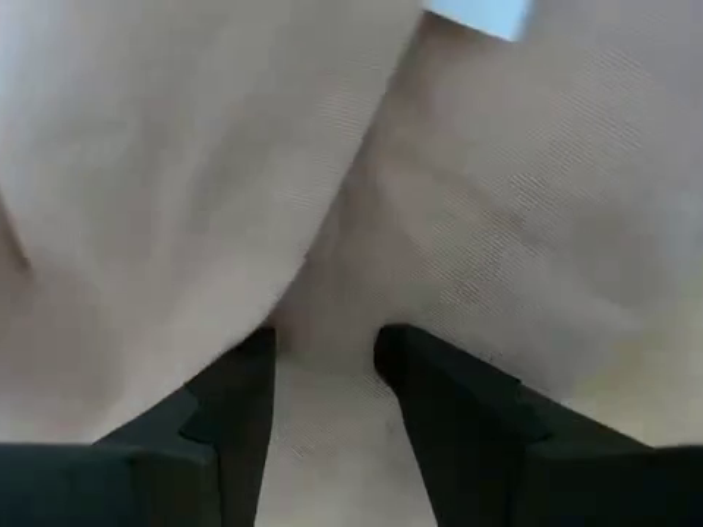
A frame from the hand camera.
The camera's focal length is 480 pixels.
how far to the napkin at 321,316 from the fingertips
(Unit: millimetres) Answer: 11 mm.
